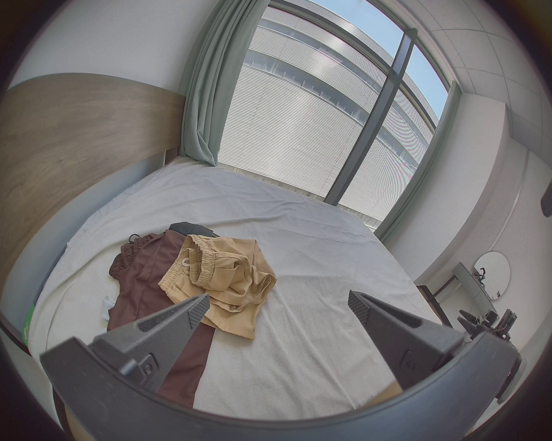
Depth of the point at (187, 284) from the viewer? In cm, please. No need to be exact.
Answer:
~30 cm
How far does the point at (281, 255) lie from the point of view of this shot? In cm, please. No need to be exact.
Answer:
~61 cm
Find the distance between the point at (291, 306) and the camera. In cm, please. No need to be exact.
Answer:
~43 cm
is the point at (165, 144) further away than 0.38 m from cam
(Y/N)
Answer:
Y
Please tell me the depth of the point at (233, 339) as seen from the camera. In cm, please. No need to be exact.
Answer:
~29 cm
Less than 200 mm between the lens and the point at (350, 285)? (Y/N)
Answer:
N
